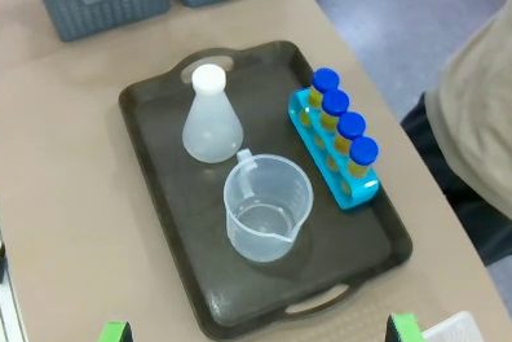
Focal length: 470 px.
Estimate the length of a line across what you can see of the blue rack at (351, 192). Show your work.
Actual span ≈ 17.7 cm
Edge pixels: (301, 89), (364, 203)
Span in pixels = √((364 - 301)² + (203 - 89)²) = 130 px
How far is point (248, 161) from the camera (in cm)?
51.5
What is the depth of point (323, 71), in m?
0.574
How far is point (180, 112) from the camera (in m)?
0.676
